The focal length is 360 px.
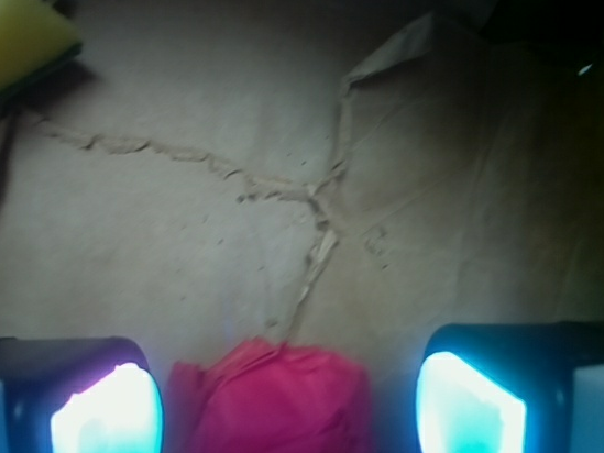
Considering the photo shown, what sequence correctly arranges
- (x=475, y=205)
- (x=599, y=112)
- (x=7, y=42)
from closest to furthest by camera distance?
(x=7, y=42) → (x=599, y=112) → (x=475, y=205)

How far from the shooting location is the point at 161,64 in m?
0.112

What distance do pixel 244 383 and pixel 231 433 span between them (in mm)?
10

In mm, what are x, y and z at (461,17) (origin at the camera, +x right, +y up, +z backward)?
(54, 71, -122)

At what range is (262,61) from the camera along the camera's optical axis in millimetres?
118

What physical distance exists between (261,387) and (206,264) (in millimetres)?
48

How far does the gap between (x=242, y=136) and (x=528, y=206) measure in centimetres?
9.5

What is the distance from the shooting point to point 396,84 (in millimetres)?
116

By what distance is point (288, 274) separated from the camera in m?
0.116

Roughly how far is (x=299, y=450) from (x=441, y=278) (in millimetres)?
76

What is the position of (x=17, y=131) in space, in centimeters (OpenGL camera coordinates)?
(-8.7, 2.9, -10.1)

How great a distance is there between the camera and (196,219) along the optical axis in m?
0.113

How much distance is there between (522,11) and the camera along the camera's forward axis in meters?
0.113

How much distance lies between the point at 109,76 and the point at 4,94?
3.0cm

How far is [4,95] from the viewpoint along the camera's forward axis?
92 millimetres

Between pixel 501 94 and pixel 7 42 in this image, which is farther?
pixel 501 94

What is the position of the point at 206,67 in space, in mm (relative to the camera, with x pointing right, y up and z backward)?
(-31, 52, -115)

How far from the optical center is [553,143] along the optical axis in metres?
0.114

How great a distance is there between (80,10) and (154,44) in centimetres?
2.6

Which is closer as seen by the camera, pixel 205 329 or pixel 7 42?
pixel 7 42

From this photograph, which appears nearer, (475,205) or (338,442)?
(338,442)

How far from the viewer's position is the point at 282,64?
0.119 m

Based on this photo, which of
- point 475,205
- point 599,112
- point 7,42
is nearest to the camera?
point 7,42
